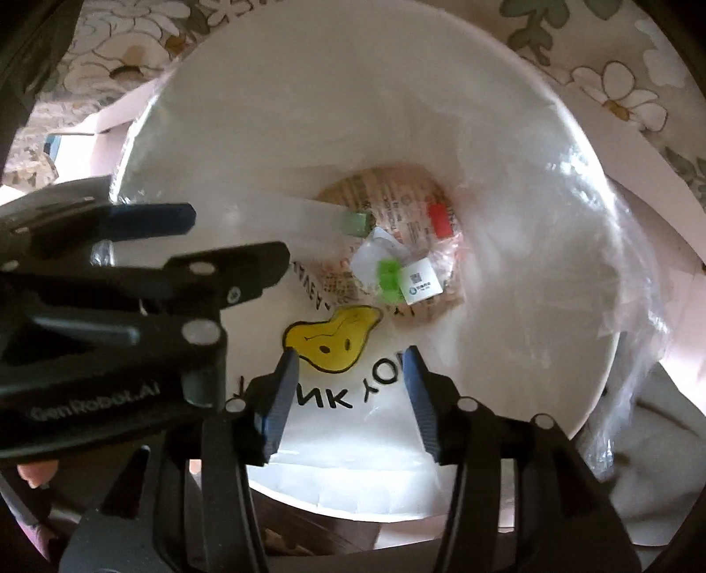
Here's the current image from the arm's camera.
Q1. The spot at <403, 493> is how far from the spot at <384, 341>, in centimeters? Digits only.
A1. 12.4

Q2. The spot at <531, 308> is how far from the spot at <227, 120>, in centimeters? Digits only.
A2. 18.8

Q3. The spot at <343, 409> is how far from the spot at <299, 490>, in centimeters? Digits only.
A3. 7.1

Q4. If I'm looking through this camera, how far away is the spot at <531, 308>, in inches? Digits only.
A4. 4.2

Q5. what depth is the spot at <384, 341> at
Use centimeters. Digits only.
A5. 21.7

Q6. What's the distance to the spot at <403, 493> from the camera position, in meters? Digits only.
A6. 0.113

